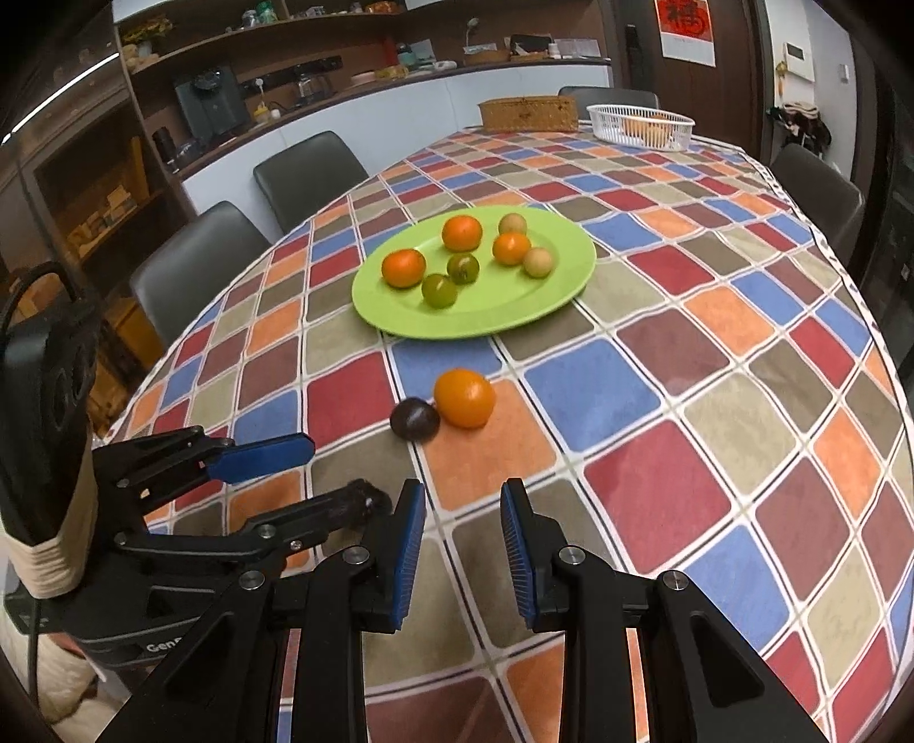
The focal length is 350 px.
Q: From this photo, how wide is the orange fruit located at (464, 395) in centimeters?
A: 4 cm
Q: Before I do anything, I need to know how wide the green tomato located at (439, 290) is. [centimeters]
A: 3 cm
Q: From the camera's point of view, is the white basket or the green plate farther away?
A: the white basket
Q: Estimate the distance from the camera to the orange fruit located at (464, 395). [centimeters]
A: 19 cm
